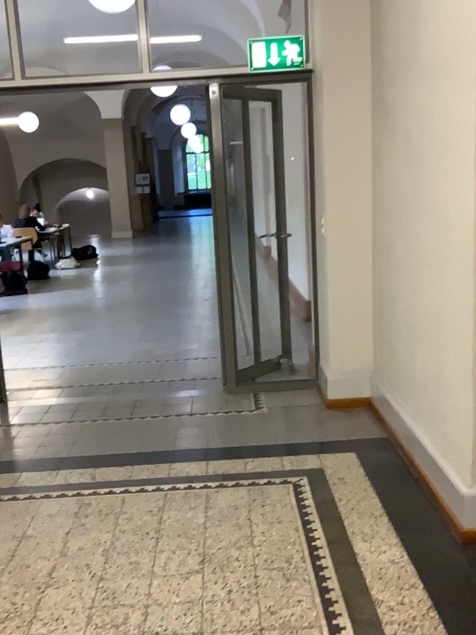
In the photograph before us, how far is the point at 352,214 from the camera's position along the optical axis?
4830 mm

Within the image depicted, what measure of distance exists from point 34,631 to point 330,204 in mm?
3123

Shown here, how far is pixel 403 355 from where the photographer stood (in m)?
4.33

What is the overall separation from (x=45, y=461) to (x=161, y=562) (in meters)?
1.43

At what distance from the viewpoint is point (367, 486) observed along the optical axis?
3.70 metres

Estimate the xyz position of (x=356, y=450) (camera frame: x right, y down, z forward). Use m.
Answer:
(0.64, 0.72, 4.21)

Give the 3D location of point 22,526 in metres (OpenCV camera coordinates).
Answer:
(-0.97, 0.94, 3.46)

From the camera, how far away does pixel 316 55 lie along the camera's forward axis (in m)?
4.78

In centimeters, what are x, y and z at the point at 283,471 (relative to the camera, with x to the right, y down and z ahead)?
(24, 80, 398)

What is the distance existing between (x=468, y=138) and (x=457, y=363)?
0.88m

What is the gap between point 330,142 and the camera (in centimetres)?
479

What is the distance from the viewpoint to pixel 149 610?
8.95 ft

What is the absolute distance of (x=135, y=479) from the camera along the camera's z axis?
156 inches

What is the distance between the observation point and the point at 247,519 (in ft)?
11.2

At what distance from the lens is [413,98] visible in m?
3.75

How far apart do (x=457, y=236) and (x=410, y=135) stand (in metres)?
1.00
